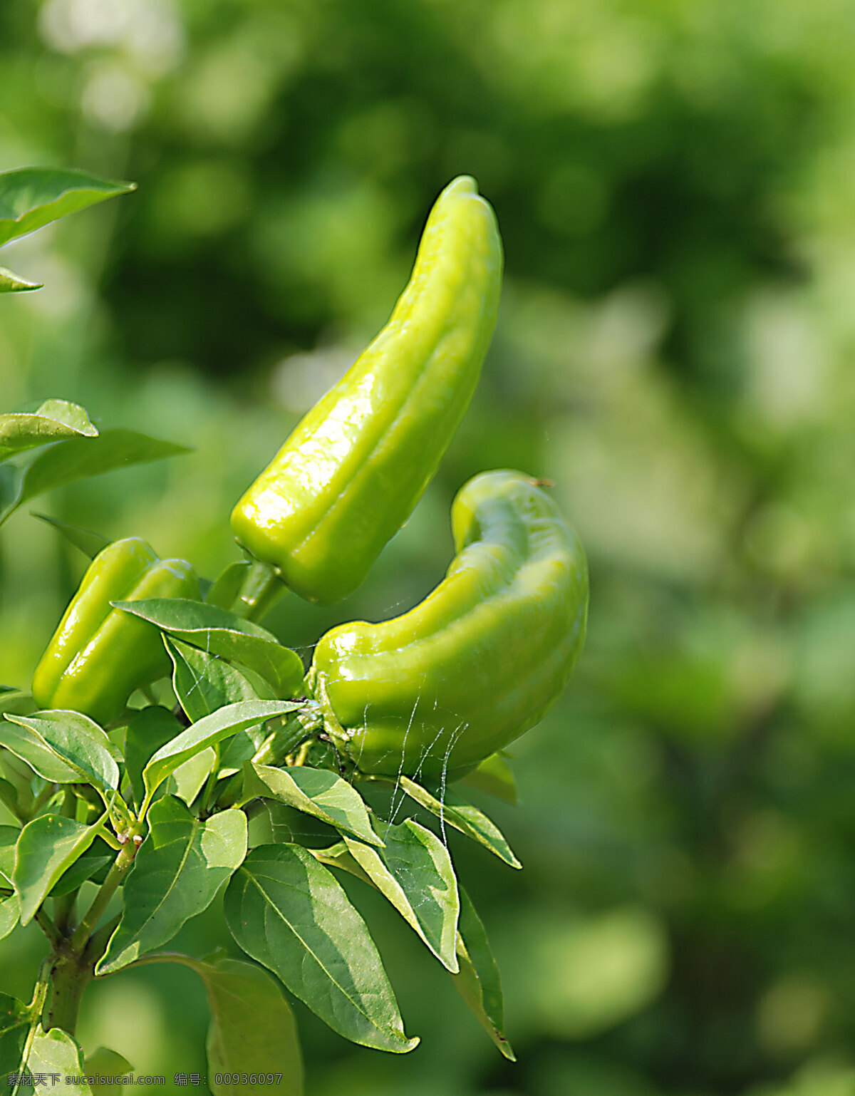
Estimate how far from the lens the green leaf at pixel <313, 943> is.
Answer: around 0.318 metres
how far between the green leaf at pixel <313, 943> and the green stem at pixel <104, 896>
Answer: around 0.054 metres
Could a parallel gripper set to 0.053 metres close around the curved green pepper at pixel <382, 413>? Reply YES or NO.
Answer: YES
